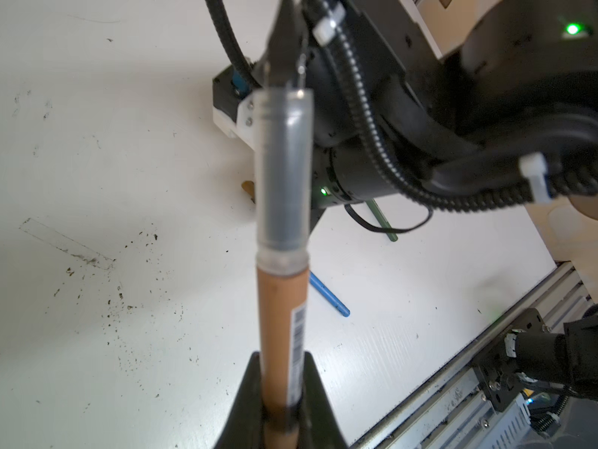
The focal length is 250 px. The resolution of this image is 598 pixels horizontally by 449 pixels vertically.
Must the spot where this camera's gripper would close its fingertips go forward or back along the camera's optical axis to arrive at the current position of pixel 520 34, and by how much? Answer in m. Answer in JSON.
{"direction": "forward", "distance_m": 0.023}

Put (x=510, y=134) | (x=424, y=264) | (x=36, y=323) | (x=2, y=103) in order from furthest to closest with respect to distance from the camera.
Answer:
(x=424, y=264), (x=2, y=103), (x=36, y=323), (x=510, y=134)

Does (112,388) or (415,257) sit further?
(415,257)

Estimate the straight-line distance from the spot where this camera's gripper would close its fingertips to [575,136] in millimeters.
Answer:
132

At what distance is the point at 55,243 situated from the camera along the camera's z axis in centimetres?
22.5

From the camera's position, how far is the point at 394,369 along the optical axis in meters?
0.336

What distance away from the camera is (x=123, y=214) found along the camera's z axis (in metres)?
0.256

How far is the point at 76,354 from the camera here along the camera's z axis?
8.25 inches

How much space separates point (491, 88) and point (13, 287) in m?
0.365

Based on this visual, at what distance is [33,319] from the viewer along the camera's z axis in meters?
0.204

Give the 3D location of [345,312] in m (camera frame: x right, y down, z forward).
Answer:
(0.058, 0.104, 0.323)

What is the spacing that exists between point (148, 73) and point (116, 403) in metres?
0.350

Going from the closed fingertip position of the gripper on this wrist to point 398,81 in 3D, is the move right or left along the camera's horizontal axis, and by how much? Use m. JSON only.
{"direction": "right", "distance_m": 0.053}

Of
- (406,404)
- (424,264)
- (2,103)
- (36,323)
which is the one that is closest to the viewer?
(36,323)

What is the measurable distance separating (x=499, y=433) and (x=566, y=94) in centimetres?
45.3

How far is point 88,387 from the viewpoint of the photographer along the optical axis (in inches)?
8.15

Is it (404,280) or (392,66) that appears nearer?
(392,66)

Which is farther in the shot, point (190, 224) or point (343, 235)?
point (343, 235)

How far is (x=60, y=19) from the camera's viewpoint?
28.7 cm

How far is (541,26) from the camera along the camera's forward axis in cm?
11.4

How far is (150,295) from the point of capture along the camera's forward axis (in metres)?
0.246

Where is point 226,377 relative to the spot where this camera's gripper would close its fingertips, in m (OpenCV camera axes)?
(-0.068, 0.096, 0.159)

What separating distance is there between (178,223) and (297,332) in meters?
0.257

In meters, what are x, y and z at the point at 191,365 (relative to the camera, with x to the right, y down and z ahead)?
(-0.108, 0.131, 0.243)

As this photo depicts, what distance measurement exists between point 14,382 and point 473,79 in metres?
0.375

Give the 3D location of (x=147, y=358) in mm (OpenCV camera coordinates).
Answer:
(-146, 120, 230)

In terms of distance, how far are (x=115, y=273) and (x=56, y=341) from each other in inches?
2.66
